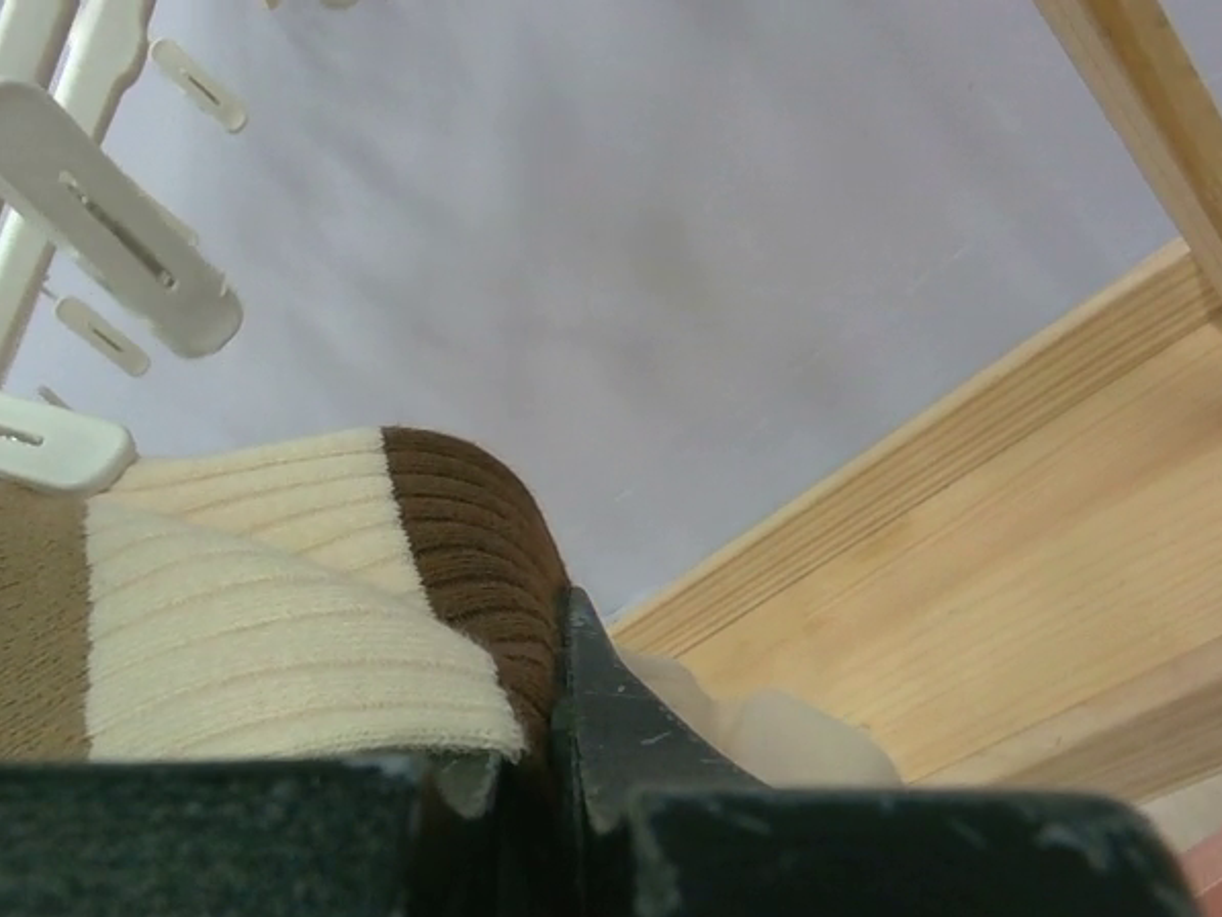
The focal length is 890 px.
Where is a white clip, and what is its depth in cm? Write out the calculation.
Pixel: (58, 179)
Opposite edges: (67, 250), (134, 184)
Apparent size = √((134 - 67)² + (250 - 184)²) = 94 px
Physical size ≈ 1.6 cm
Depth = focal length · physical size / apparent size = 890 · 1.6 / 94 = 15.1 cm
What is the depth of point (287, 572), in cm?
10.3
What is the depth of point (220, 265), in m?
0.584
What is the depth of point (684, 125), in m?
0.504
